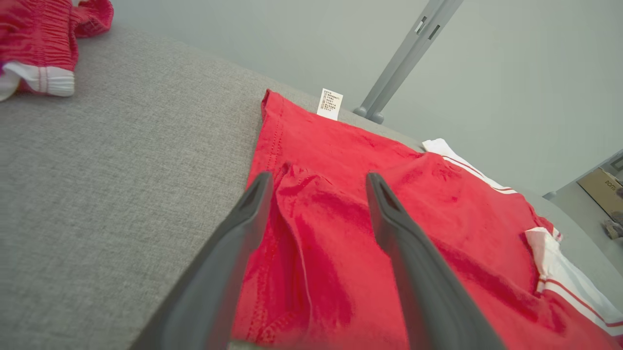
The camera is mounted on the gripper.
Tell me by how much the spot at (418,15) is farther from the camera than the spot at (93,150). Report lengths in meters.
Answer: 0.387 meters.
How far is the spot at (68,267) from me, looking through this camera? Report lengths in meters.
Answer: Roughly 0.098 meters from the viewpoint.
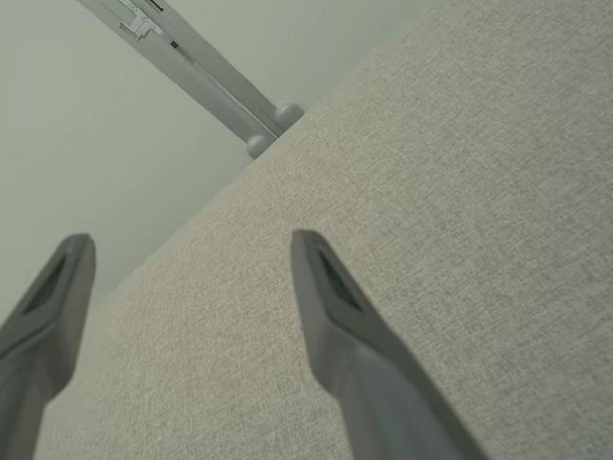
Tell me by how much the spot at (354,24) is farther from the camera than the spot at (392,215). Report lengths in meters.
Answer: 0.419 meters.
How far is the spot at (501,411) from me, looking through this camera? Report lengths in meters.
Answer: Roughly 0.198 meters from the viewpoint.
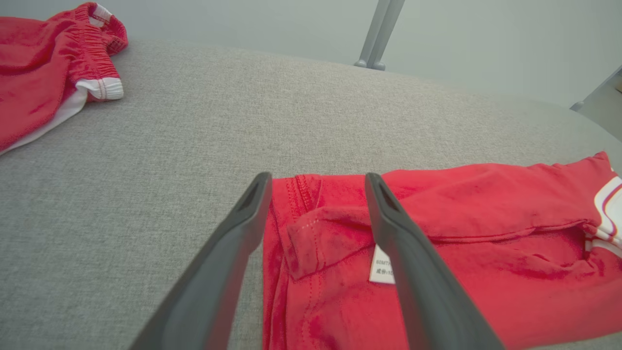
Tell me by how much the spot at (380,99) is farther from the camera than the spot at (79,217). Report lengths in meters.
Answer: 0.151 meters.
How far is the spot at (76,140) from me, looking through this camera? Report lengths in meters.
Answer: Roughly 0.175 meters from the viewpoint.
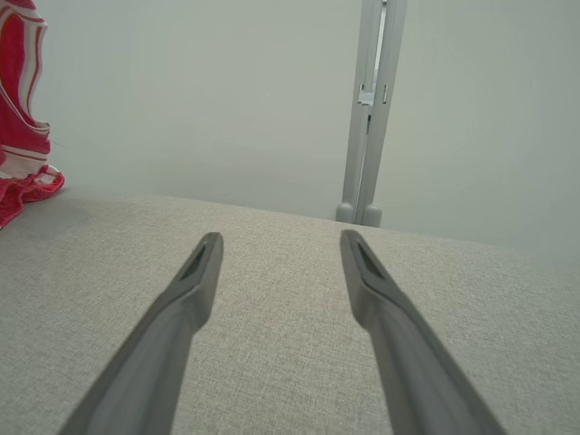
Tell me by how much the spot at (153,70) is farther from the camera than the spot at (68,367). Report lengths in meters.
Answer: 0.424 meters.
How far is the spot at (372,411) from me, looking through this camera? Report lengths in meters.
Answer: Roughly 0.181 meters from the viewpoint.
